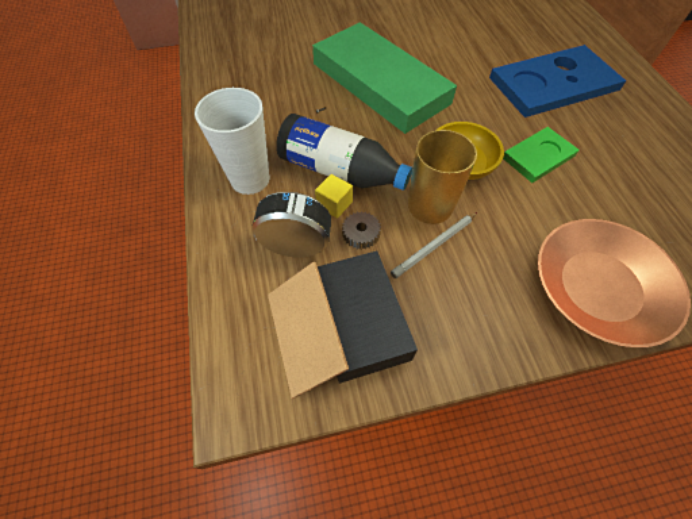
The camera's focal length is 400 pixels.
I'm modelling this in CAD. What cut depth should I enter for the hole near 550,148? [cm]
0.4 cm
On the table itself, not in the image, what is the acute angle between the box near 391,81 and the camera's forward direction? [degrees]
40°
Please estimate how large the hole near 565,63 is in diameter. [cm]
3.6 cm
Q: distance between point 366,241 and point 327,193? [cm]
7.5 cm
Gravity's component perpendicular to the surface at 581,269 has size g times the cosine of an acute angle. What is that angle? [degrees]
0°
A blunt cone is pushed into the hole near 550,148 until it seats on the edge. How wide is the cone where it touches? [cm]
2.8 cm
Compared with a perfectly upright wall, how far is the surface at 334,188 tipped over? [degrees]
90°
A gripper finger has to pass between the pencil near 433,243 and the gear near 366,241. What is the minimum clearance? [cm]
4.1 cm
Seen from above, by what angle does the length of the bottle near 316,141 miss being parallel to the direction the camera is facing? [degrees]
64°
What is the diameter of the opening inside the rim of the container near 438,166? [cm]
6.2 cm
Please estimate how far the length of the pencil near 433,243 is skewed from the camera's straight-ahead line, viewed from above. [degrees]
51°
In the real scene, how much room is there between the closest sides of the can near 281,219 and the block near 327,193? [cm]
2.9 cm
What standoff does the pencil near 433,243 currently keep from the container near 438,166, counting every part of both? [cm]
1.2 cm
